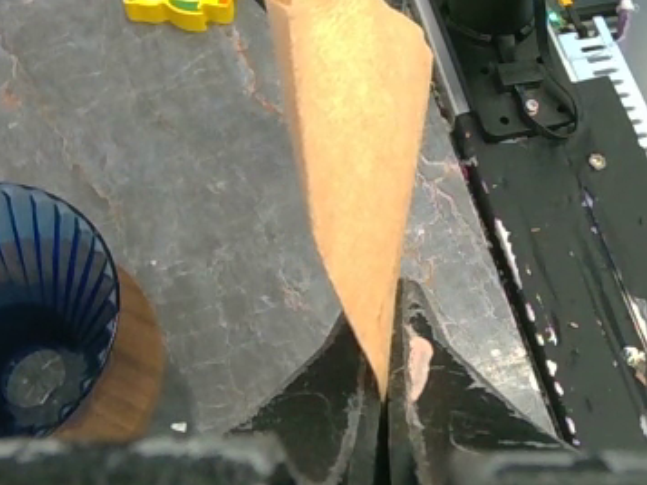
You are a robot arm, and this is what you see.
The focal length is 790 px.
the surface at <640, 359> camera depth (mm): 435
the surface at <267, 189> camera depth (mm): 484
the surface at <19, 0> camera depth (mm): 543
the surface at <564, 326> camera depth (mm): 446
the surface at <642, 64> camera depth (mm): 519
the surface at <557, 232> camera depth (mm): 468
